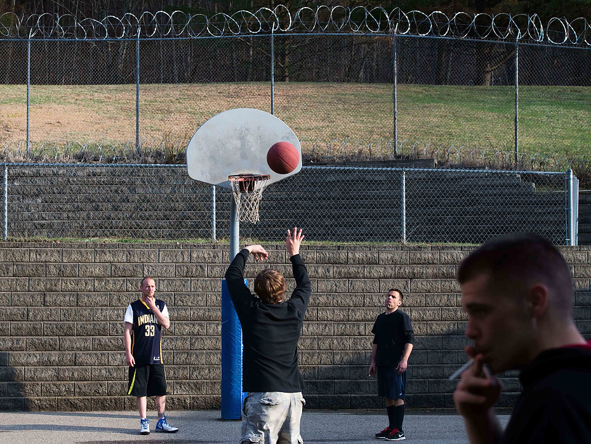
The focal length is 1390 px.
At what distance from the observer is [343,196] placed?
1016 inches

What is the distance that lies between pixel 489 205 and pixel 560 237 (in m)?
1.43

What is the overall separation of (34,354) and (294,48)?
2894 cm

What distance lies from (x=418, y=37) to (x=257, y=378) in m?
17.9

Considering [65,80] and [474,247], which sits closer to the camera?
[474,247]

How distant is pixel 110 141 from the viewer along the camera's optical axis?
40.7m

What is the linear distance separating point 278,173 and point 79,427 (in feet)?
13.1

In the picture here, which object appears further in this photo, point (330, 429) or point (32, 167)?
point (32, 167)

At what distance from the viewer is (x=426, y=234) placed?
81.4 feet

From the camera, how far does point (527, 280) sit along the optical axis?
9.92 ft

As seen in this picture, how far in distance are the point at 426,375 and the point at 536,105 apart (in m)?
34.3

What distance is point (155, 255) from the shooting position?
20.0 metres

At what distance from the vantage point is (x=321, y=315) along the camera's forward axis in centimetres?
2005

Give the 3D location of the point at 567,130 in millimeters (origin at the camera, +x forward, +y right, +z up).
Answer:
(47062, 9232, 3110)

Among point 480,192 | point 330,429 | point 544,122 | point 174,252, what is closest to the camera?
point 330,429

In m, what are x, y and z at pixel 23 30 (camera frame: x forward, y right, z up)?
(66.81, -13.11, 9.24)

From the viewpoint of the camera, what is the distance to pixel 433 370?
19.9 metres

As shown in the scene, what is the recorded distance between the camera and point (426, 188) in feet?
84.1

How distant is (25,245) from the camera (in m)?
20.1

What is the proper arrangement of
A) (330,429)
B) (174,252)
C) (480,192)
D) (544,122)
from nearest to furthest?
(330,429), (174,252), (480,192), (544,122)

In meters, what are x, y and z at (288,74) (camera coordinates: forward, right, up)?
(47.94, -0.24, 5.10)

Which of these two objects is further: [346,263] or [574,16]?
[574,16]

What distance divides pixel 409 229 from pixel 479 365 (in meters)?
21.6
